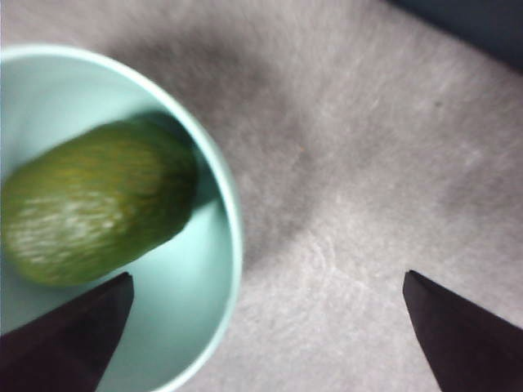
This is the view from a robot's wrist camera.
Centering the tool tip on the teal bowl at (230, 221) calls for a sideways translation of 12 mm left.
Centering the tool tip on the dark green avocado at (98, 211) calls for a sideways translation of 56 mm left.
